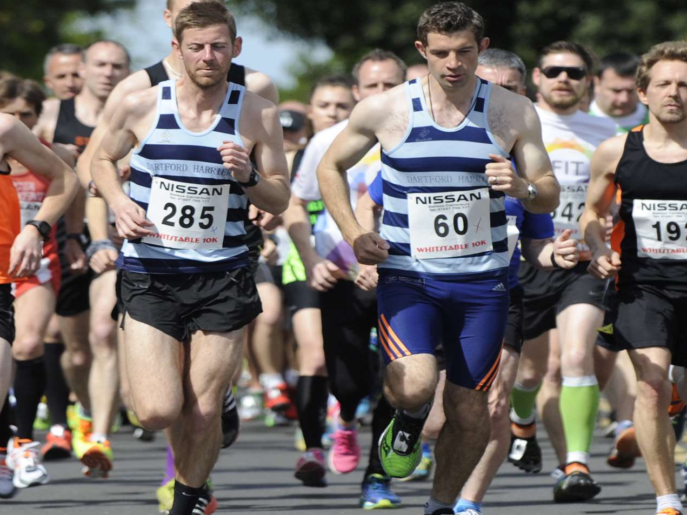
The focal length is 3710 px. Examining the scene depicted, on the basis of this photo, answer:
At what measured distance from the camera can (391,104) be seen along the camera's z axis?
47.8 ft

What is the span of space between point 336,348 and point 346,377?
6.7 inches

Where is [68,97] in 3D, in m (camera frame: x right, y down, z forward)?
(-1.92, -1.12, 25.86)

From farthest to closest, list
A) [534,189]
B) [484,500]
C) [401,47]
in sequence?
[401,47] > [484,500] > [534,189]

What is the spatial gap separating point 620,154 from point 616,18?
163 feet

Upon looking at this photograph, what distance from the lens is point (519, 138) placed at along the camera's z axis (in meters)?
14.5

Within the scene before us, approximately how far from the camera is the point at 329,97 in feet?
76.4

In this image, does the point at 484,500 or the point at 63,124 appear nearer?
the point at 484,500

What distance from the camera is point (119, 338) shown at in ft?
65.1

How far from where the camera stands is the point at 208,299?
48.2ft

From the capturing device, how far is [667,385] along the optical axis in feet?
53.3

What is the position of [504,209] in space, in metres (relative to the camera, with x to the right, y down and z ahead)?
(0.64, -0.19, 14.70)

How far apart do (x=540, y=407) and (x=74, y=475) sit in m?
3.36

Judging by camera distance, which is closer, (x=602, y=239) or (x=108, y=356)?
(x=602, y=239)

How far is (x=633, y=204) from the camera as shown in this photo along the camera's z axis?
16.6 m

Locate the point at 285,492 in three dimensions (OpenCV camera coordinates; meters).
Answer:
(-0.32, 1.30, 20.51)

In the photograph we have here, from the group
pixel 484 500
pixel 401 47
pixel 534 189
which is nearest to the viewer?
pixel 534 189

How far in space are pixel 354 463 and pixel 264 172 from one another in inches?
211

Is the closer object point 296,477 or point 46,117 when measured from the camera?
point 296,477

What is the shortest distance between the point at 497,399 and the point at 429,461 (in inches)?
205

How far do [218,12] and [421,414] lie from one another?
1785 millimetres

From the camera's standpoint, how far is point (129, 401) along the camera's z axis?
674 inches

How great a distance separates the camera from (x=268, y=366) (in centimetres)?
3006
